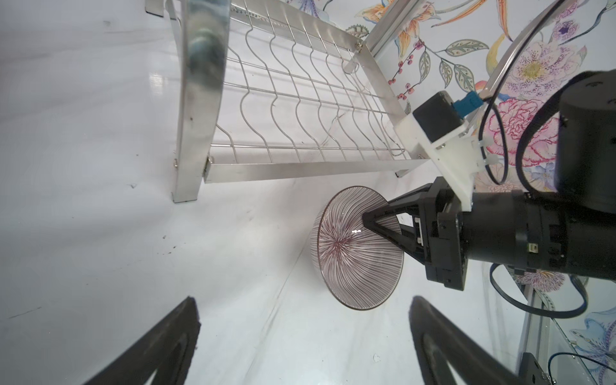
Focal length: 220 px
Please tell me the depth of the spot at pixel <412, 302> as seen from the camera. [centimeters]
9.4 centimeters
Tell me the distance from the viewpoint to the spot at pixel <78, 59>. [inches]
8.6 inches
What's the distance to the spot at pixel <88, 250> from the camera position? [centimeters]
16.1 centimeters
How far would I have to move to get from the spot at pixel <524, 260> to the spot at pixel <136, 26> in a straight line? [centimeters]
45.9 centimeters
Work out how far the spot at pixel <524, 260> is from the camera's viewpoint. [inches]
6.4 inches
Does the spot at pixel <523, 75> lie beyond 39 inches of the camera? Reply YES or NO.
NO
